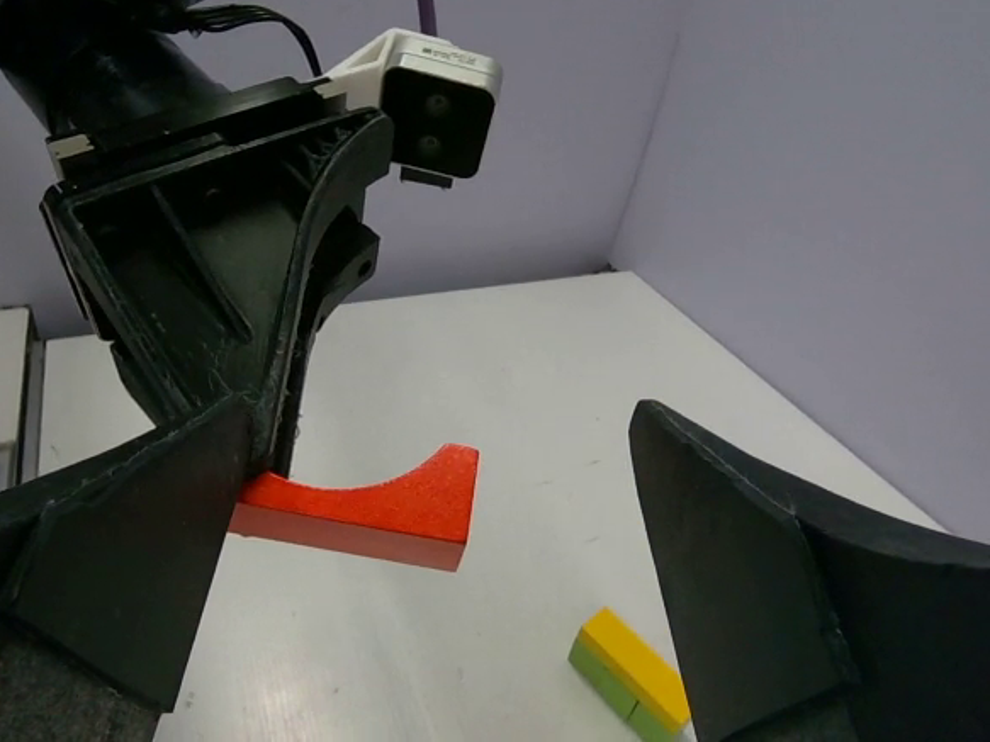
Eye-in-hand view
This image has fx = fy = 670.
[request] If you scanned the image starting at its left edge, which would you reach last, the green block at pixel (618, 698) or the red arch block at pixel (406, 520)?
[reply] the green block
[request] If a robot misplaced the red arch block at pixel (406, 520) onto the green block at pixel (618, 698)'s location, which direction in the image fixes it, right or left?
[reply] left
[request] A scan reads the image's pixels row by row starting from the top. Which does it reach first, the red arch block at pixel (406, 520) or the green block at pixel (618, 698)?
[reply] the red arch block
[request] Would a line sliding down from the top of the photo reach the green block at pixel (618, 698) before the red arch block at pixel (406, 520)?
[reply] no
